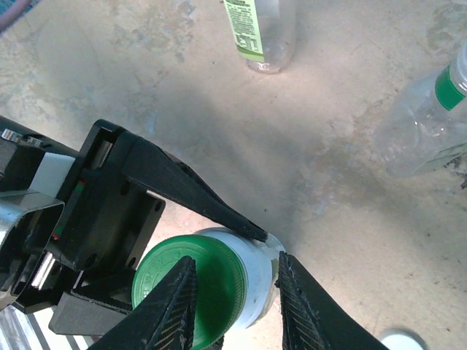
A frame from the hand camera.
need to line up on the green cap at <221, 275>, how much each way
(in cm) Left: 0.6 centimetres; down: 0.6 centimetres
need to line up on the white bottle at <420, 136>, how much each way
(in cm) Right: 13.4 centimetres; up: 0.1 centimetres
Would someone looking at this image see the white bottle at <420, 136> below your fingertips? No
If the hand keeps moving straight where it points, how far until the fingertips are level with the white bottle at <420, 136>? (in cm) 12.8 centimetres
